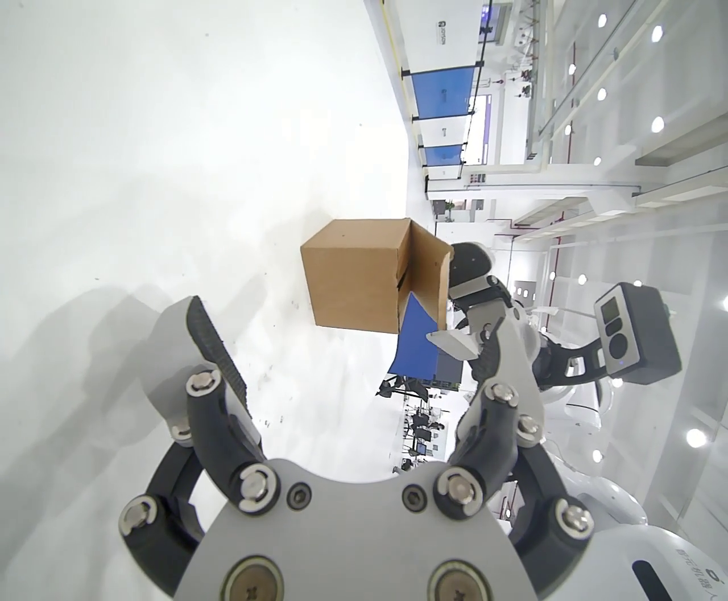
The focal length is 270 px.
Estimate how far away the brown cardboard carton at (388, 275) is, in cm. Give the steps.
Real size: about 11.5 cm
Edges: (306, 277), (448, 275)
Apparent size = sqrt((448 - 306)^2 + (277 - 275)^2) = 142 px
Depth = focal length * real size / apparent size = 270 * 11.5 / 142 = 21.9 cm
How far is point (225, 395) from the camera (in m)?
0.075
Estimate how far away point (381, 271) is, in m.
0.212
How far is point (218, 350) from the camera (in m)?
0.091
